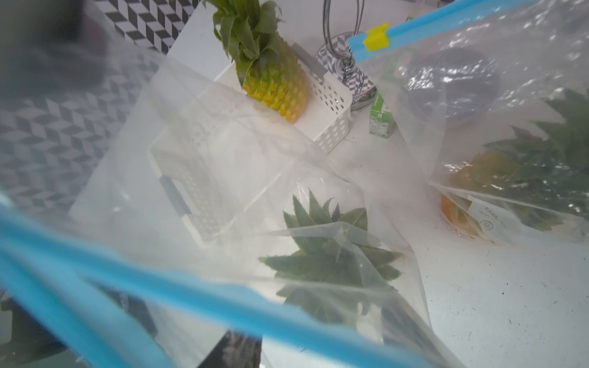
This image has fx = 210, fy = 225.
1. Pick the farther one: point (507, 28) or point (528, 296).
Point (528, 296).
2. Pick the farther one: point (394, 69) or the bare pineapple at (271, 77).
The bare pineapple at (271, 77).
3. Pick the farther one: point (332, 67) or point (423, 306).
Point (332, 67).
